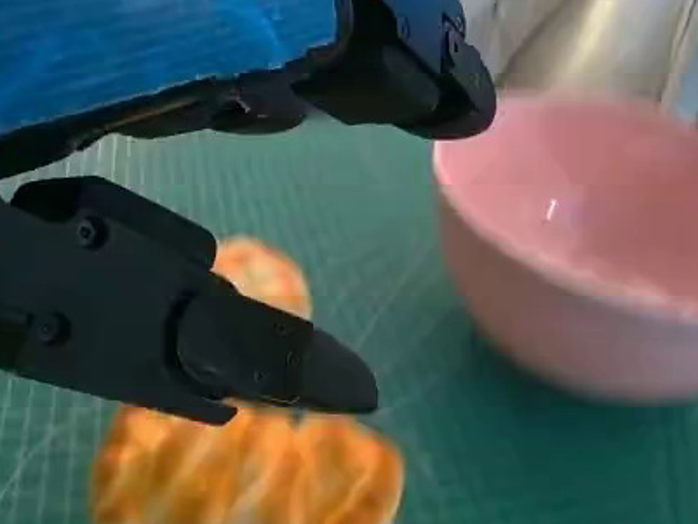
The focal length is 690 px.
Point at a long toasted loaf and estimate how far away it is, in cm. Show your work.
Pixel: (248, 497)
Endpoints: (90, 482), (395, 517)
Size in the image = √((395 - 90)² + (517 - 482)²) = 307 px
Physical size ≈ 10.2 cm
Depth = focal length × physical size / size in the image = 690 × 10.2 / 307 = 22.9 cm
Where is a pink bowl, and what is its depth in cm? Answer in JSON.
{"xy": [653, 262], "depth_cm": 41.1}
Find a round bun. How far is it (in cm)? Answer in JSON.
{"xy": [263, 275], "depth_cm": 31.7}
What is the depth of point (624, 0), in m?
3.119
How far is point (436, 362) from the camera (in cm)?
34.6
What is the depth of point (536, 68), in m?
2.390
